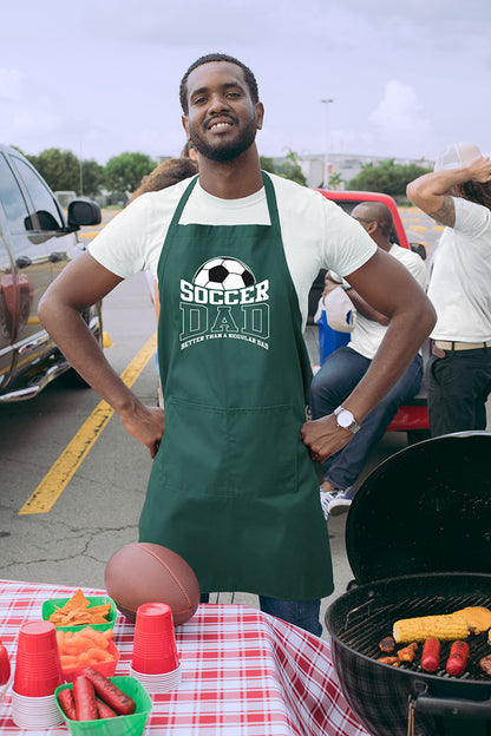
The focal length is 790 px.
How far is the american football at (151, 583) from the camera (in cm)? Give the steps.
Endpoints: (104, 583), (198, 584)
True span: about 22.8 cm
Span in the image = sqrt((198 - 104)^2 + (584 - 583)^2) = 94 px
Distance = focal length * true span / span in the image = 790 * 22.8 / 94 = 191.6 cm
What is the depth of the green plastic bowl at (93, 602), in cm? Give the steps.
Endpoints: (41, 614), (117, 613)
True span: about 18.6 cm
Span in the image = sqrt((117 - 41)^2 + (614 - 613)^2) = 76 px
Distance = focal length * true span / span in the image = 790 * 18.6 / 76 = 193.3 cm
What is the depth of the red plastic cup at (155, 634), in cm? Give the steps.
Endpoints: (155, 602), (154, 675)
True span: about 15.8 cm
Span in the image = sqrt((155 - 154)^2 + (675 - 602)^2) = 73 px
Distance = focal length * true span / span in the image = 790 * 15.8 / 73 = 171.0 cm
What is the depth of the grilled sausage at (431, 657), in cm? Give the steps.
Endpoints: (432, 638), (430, 673)
True span: about 8.7 cm
Span in the image = sqrt((432 - 430)^2 + (673 - 638)^2) = 35 px
Distance = focal length * true span / span in the image = 790 * 8.7 / 35 = 196.4 cm
